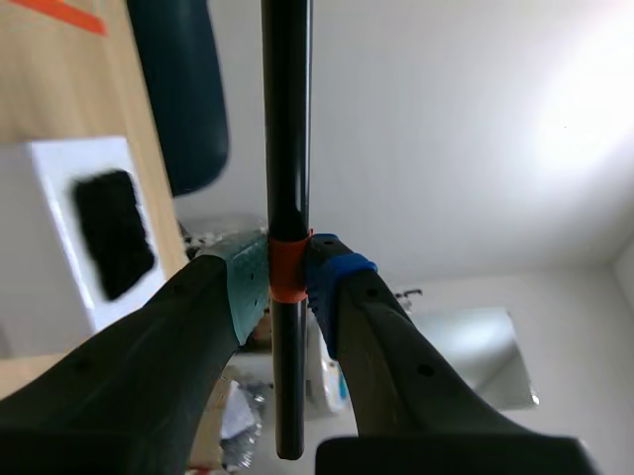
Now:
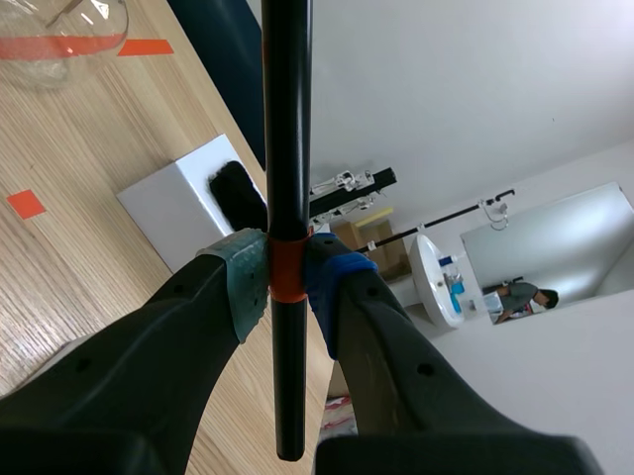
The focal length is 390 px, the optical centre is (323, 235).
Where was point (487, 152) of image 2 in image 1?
[405, 248]
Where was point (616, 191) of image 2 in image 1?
[504, 315]
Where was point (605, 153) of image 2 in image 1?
[501, 279]
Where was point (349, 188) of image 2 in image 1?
hidden
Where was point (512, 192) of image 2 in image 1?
[419, 292]
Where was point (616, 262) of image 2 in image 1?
[491, 381]
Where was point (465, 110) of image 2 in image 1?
[394, 204]
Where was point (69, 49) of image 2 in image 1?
out of view
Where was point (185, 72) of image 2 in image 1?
[113, 62]
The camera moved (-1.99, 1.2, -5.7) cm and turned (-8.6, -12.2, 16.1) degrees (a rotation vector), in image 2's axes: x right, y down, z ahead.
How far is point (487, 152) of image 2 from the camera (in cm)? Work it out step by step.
Match in image 1: (405, 248)
Lens distortion: small
Corrected for the turn = (405, 248) rotated by (8.6, 12.2, -16.1) degrees = (490, 151)
Shift in x = 490 - 487 = 3 px, too small to triangulate
Depth by eye ≈ 213.8 cm
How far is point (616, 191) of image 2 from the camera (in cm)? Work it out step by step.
Match in image 1: (504, 315)
Lens distortion: small
Corrected for the turn = (504, 315) rotated by (8.6, 12.2, -16.1) degrees = (624, 190)
Shift in x = 624 - 616 = 8 px, too small to triangulate
Depth by eye ≈ 227.8 cm
